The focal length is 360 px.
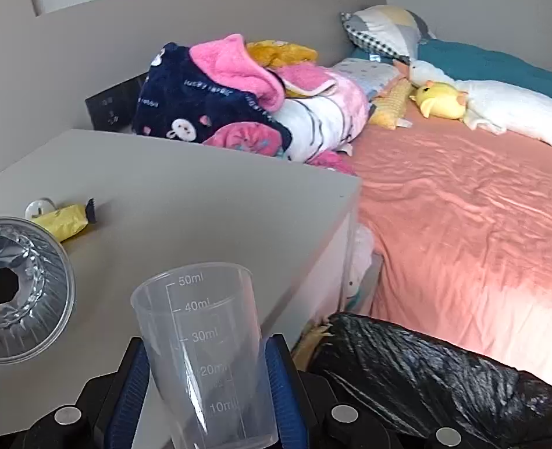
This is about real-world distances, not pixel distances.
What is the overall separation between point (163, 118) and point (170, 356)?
54.9cm

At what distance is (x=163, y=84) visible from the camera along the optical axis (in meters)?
0.570

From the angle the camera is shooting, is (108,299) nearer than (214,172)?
Yes

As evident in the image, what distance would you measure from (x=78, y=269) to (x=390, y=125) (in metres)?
1.093

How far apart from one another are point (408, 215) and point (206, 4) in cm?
67.2

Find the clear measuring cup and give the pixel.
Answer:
[205, 362]

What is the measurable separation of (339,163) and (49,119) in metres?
0.571

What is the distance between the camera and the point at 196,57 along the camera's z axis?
55.8cm

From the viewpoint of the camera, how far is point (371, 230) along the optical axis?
72.4 cm

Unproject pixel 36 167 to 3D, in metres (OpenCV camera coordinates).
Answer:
(-0.334, -0.090, 0.422)

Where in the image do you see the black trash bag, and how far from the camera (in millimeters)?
[440, 379], 280 millimeters

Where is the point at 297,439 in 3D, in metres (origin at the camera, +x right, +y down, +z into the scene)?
(0.007, 0.050, 0.073)

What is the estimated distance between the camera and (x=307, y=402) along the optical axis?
8.1cm

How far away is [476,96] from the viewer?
1182 mm

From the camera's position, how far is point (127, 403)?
7.8 cm

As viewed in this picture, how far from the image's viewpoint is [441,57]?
1.433m

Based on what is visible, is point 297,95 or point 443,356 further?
point 297,95

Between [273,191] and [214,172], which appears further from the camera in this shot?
[214,172]

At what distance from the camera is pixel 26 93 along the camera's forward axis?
43.8 cm
